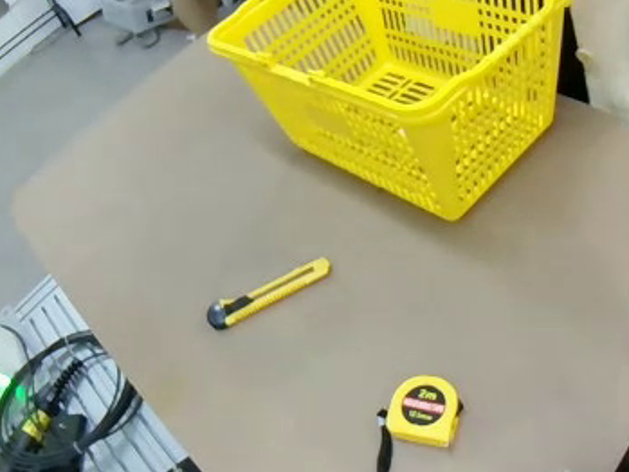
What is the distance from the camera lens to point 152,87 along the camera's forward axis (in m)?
1.122

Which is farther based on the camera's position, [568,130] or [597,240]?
[568,130]

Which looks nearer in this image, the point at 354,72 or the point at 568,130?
the point at 568,130

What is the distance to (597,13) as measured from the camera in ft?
2.201

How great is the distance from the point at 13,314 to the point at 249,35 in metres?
0.667

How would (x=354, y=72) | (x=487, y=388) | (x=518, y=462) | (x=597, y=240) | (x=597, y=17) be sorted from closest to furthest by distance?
1. (x=518, y=462)
2. (x=487, y=388)
3. (x=597, y=240)
4. (x=597, y=17)
5. (x=354, y=72)

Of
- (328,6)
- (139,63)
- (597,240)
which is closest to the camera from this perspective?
(597,240)

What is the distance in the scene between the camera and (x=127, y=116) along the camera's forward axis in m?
1.087

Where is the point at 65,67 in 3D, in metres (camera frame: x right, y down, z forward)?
(-1.548, -1.059, 3.786)

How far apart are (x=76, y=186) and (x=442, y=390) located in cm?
70.5

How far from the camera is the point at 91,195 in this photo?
37.98 inches

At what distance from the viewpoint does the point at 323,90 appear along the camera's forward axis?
601 mm

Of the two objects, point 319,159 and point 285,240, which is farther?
point 319,159

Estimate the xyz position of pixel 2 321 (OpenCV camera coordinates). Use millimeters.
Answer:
(-557, 143, 1068)

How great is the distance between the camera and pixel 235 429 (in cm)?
60.7

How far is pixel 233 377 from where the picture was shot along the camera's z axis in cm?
65.0

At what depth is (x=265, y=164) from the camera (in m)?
0.857

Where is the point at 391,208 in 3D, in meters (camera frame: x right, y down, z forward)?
(0.086, -0.032, 0.724)

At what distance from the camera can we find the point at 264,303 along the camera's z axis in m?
0.689

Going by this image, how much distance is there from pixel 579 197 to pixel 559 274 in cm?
10.3

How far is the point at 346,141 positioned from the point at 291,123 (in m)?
0.116

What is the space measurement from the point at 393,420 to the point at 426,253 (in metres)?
0.197

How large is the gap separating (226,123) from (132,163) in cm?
16.0
